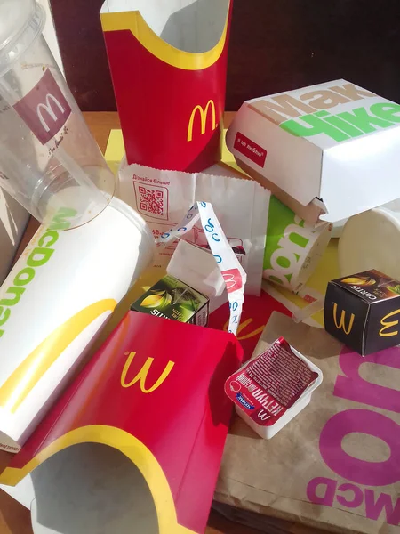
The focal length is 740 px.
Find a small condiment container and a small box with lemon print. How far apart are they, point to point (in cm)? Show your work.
Small condiment container: pixel (273, 388), depth ~ 54.1 cm
Small box with lemon print: pixel (174, 302), depth ~ 59.3 cm
Offset across the image ~ 9.6 cm
Depth offset = 59.3 - 54.1 = 5.2 cm
Total distance = sqrt(offset across the image**2 + depth offset**2) = sqrt(9.6**2 + 5.2**2) = 10.9 cm
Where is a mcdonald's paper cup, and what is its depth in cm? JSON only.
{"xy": [292, 246], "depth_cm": 63.3}
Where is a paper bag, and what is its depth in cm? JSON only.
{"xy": [206, 188], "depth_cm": 62.9}
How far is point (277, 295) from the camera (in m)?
0.663
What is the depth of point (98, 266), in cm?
57.6
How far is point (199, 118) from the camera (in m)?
0.620
